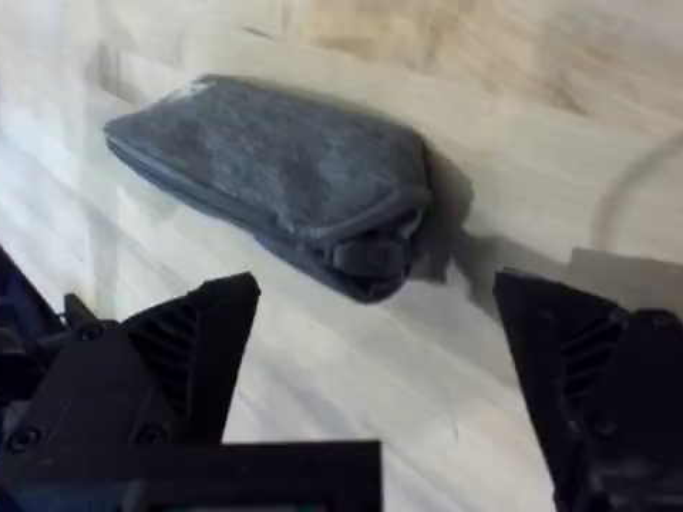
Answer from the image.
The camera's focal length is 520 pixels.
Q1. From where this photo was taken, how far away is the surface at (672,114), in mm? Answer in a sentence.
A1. The z-distance from the camera to the surface at (672,114) is 190 mm.

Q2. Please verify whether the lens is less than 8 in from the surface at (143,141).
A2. no

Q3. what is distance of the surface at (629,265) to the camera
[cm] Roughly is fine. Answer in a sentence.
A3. The distance from the camera to the surface at (629,265) is 21 cm.

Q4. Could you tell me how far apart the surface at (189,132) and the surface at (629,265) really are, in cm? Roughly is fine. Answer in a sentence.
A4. The surface at (189,132) and the surface at (629,265) are 24 cm apart.

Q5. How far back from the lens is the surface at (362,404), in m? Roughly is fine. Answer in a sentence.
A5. The surface at (362,404) lies at roughly 0.35 m from the camera.

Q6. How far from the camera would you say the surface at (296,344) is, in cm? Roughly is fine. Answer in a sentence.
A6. The surface at (296,344) is at a depth of 39 cm.

